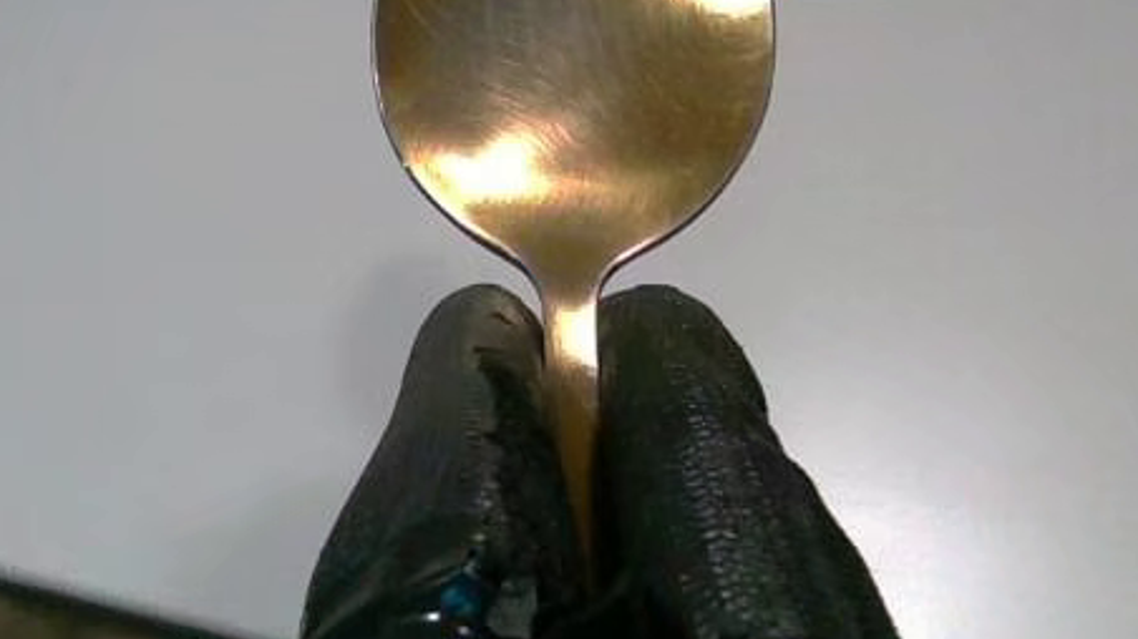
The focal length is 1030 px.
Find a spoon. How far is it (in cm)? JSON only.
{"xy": [572, 1], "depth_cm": 11.3}
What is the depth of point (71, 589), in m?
0.241
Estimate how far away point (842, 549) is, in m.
0.066
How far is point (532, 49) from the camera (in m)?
0.113
